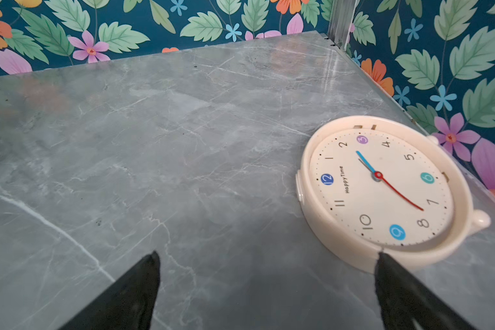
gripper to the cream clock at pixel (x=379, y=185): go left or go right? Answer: Right.
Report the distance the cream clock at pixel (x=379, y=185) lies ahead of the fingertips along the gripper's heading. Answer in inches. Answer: Around 3.0 in.
